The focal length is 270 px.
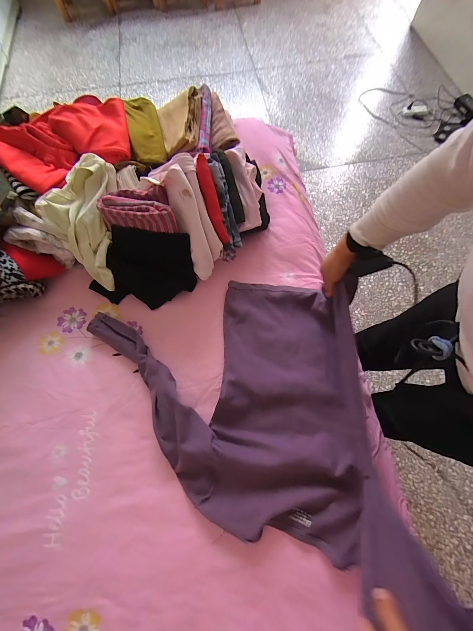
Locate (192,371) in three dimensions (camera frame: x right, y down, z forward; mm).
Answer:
(-106, 134, 657)

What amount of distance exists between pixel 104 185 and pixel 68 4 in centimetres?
220.3

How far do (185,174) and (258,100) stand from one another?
153.3cm

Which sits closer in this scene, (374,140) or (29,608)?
(29,608)

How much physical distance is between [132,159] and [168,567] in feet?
3.06

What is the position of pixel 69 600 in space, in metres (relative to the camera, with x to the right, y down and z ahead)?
(-0.303, 0.517, 0.522)

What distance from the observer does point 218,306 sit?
0.70 meters

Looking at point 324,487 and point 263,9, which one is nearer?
point 324,487

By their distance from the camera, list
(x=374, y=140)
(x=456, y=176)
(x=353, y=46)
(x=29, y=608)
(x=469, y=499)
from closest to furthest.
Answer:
(x=456, y=176) < (x=29, y=608) < (x=469, y=499) < (x=374, y=140) < (x=353, y=46)

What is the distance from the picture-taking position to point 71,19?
5.886 feet

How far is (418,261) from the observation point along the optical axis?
131.9 cm

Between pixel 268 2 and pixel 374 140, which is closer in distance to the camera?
pixel 374 140

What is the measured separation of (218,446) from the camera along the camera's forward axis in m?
0.58

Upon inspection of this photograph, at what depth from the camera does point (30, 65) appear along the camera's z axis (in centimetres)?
154.6

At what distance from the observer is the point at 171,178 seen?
0.57 metres

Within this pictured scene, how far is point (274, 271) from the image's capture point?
745 millimetres

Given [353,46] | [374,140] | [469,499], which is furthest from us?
[353,46]

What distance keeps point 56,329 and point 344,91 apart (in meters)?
2.15

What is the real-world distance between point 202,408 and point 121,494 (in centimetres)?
22.6

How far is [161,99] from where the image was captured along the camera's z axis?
163.0 cm

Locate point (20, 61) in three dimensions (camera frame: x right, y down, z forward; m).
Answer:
(-1.280, -1.511, 1.534)

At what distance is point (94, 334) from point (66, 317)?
112 millimetres

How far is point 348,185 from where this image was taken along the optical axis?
146.0 centimetres
